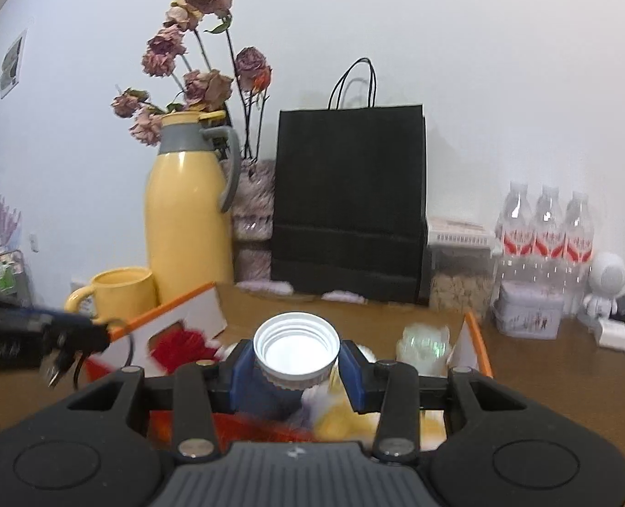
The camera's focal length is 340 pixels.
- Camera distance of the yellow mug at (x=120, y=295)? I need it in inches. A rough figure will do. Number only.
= 16
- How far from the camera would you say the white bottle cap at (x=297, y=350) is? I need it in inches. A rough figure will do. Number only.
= 6
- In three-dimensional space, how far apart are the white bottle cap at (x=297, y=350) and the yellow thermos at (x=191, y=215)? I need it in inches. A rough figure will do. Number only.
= 15
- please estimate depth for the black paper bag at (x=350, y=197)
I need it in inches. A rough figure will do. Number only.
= 21
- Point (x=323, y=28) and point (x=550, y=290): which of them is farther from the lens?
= point (x=323, y=28)
